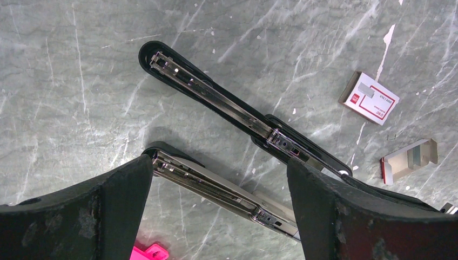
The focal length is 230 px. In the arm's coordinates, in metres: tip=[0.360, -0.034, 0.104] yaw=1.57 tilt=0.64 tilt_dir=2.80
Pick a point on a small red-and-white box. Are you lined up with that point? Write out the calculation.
Small red-and-white box: pixel (366, 97)
Going straight down, the gripper lands at: (200, 121)
Offset right in the image ≈ 0.190 m
Offset up in the image ≈ 0.022 m
Image right, in the arm's axes = (cos(yaw), sin(yaw)) = (cos(1.57), sin(1.57)) = (0.001, 1.000)
Image up, in the arm's axes = (-sin(yaw), cos(yaw)) = (-1.000, 0.001)
Move = offset right * image right + offset up * image up = 0.190 * (0.001, 1.000) + 0.022 * (-1.000, 0.001) = (-0.022, 0.190) m
Target = tip + move = (0.360, -0.034) + (-0.022, 0.190) = (0.338, 0.156) m
Distance to move = sqrt((-0.022)^2 + 0.190^2) = 0.191 m
Lined up (within 0.02 m)? 0.191 >= 0.02, so no
